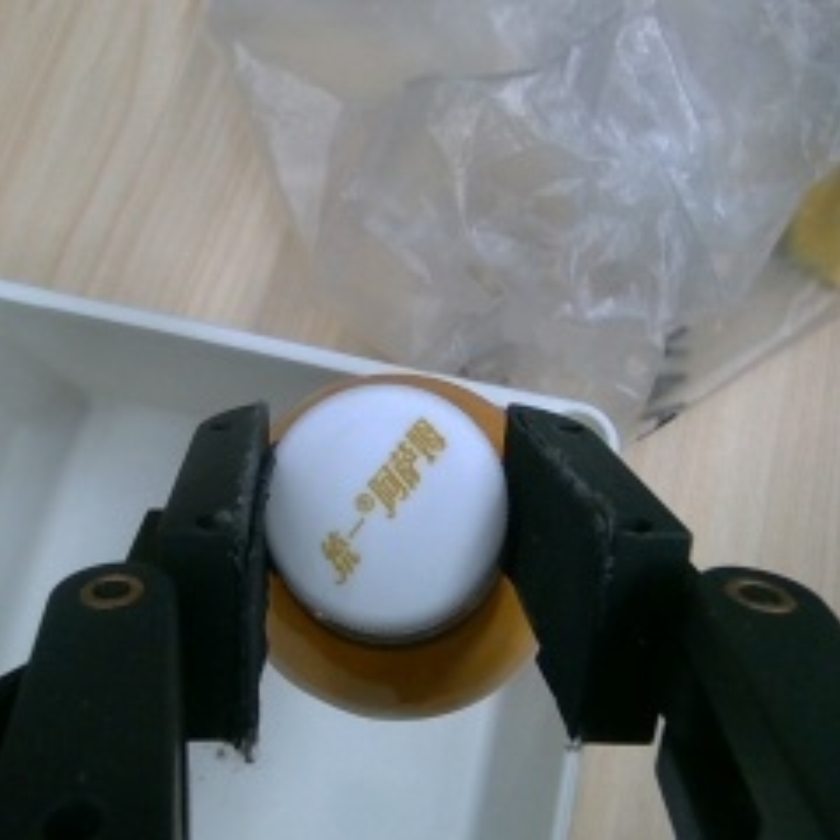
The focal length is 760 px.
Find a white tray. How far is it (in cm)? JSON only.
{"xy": [26, 397], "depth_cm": 25.5}
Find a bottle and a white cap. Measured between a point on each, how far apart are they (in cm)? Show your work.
Bottle: at (397, 624), depth ~ 9.2 cm
White cap: at (386, 509), depth ~ 9.3 cm
Offset in the image plane ~ 1.4 cm
Depth offset = 9.3 - 9.2 = 0.1 cm
Straight-line distance = sqrt(offset in the image plane**2 + depth offset**2) = sqrt(1.4**2 + 0.1**2) = 1.4 cm
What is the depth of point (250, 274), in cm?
28.2
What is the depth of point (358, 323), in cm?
24.2
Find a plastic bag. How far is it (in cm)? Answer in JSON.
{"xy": [551, 159], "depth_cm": 19.0}
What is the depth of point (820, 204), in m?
0.25
